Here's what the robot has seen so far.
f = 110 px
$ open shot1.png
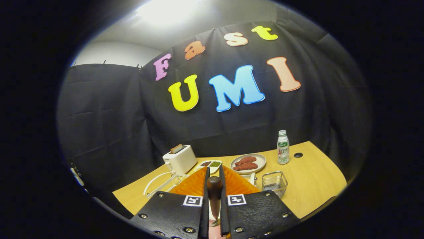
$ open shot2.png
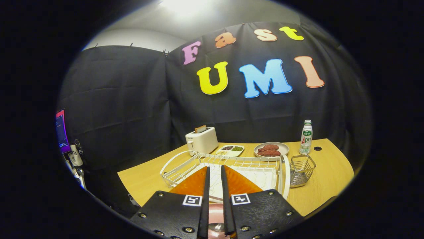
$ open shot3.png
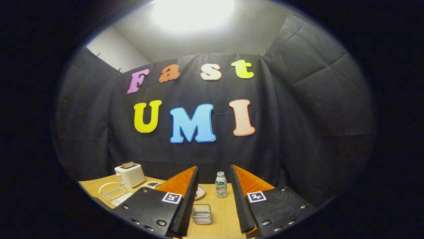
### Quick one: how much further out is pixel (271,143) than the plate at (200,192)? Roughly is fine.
By about 252 millimeters.

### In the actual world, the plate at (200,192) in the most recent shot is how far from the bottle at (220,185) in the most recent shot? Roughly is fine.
Roughly 164 millimeters in a straight line.

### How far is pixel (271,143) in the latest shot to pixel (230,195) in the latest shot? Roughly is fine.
Close to 535 millimeters.

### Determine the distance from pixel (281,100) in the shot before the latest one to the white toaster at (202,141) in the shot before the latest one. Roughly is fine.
Roughly 612 millimeters in a straight line.

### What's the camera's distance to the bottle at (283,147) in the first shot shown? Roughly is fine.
The bottle at (283,147) in the first shot shown sits about 422 millimeters away.

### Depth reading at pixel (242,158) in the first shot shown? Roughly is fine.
Maybe 634 millimeters.

